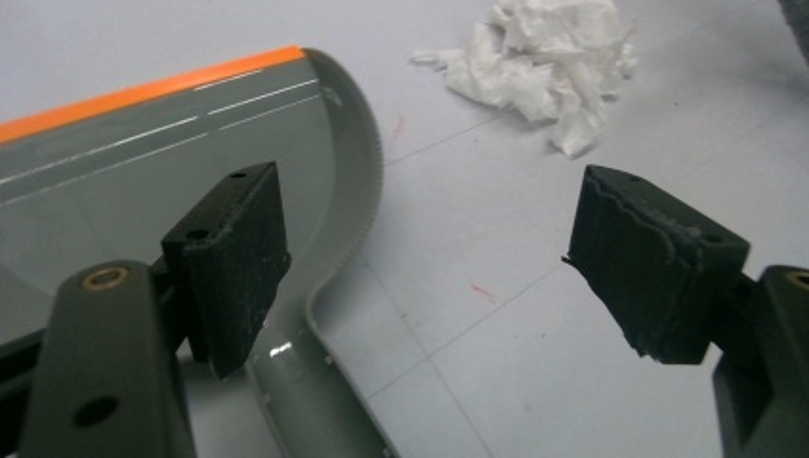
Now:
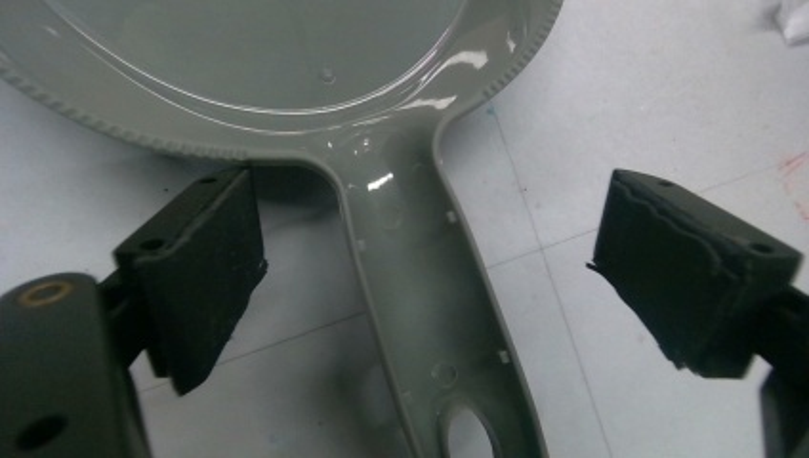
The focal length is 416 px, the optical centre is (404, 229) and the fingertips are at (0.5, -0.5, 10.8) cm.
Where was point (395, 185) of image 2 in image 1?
[295, 345]
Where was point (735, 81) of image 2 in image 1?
[542, 192]
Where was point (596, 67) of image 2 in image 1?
[437, 211]
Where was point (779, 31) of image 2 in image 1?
[561, 152]
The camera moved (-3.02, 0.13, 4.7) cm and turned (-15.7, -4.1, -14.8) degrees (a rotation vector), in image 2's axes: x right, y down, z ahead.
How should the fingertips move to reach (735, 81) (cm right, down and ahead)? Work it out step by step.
Match in image 1: (542, 192)
Lens distortion: small
With the camera's turn undone = (542, 192) rotated by (15.7, 4.1, 14.8) degrees = (605, 115)
Disparity in x = 605 - 735 = -130 px
Pixels from centre = 605 - 404 = 201 px
Depth = (focal length × move right - pixels from centre × move ahead) / disparity = (416 × (-3.02) - 201 × 4.7) / (-130) = (-1256.32 - 944.7) / (-130) = -2201.02 / (-130) = 16.9 cm
Right of the camera ≈ 13.6 cm
Down from the camera ≈ -6.1 cm
From the fingertips = (right, down, depth) - fingertips = (13.6, -6.1, 16.9) - (0.5, -0.5, 10.8) = (13.1, -5.6, 6.1) cm
Between the fingers? no
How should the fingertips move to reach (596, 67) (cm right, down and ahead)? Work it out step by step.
Match in image 1: (437, 211)
Lens distortion: small
With the camera's turn undone = (437, 211) rotated by (15.7, 4.1, 14.8) degrees = (488, 107)
Disparity in x = 488 - 596 = -108 px
Pixels from centre = 488 - 404 = 84 px
Depth = (focal length × move right - pixels from centre × move ahead) / disparity = (416 × (-3.02) - 84 × 4.7) / (-108) = (-1256.32 - 394.8) / (-108) = -1651.12 / (-108) = 15.3 cm
Right of the camera = (x - centre x) × depth / focal length = (596 - 404) × 15.3 / 416 = 7.1 cm
Down from the camera = (y - centre y) × depth / focal length = (67 - 229) × 15.3 / 416 = -6.0 cm
From the fingertips = (right, down, depth) - fingertips = (7.1, -6.0, 15.3) - (0.5, -0.5, 10.8) = (6.6, -5.5, 4.5) cm
Between the fingers? no
